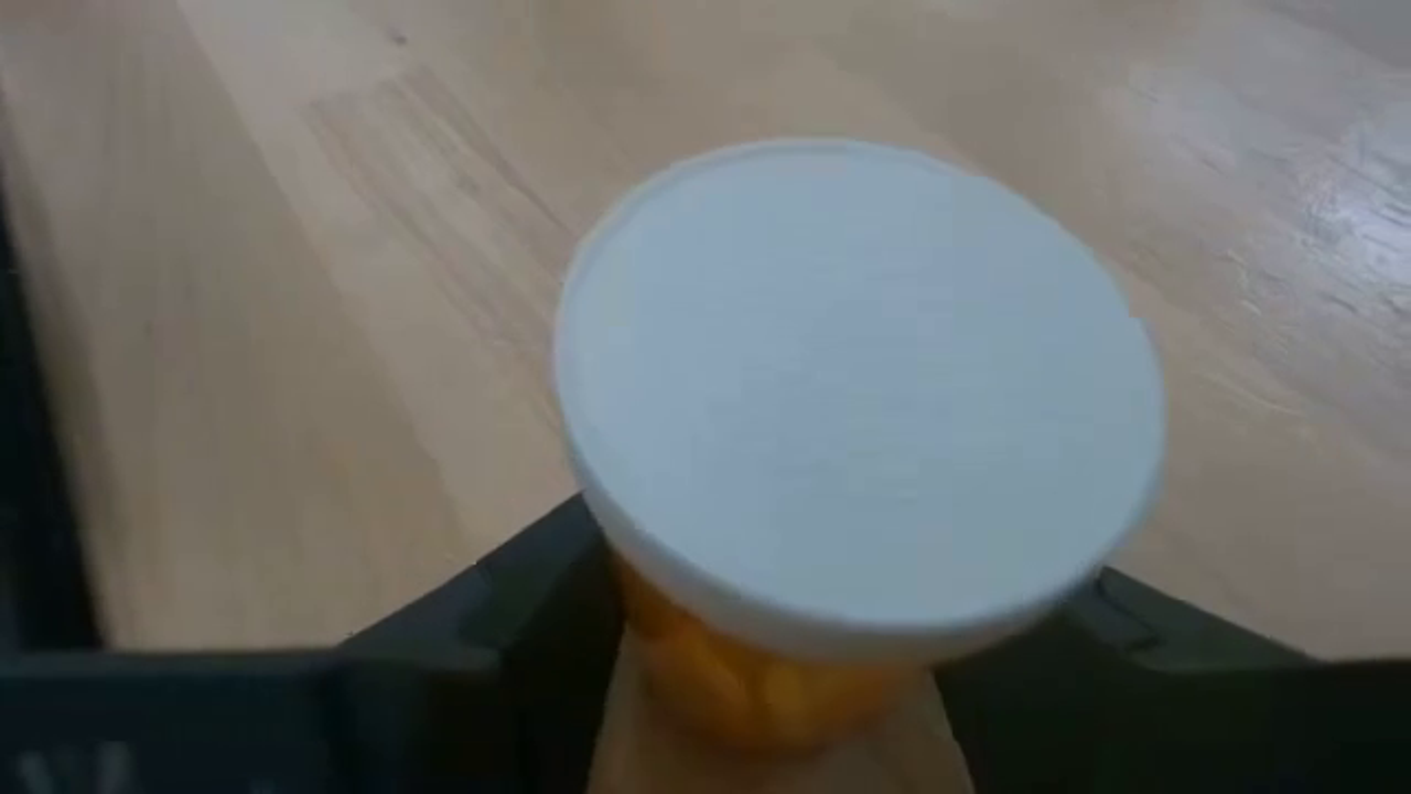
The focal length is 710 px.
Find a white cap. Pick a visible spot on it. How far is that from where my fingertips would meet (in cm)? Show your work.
Where the fingertips would meet: at (770, 513), depth: about 10.9 cm
White cap: at (860, 373), depth: about 5.3 cm
Ahead = object depth - fingertip depth = 5.3 - 10.9 = -5.6 cm
Right of the fingertips: about 0.1 cm
Down from the fingertips: about -2.0 cm
Distance = sqrt(ahead^2 + right^2 + down^2) = sqrt((-5.6)^2 + 0.1^2 + (-2.0)^2) = 5.9 cm
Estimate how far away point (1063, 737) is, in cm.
6.6
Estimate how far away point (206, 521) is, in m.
0.11
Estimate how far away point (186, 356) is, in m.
0.13
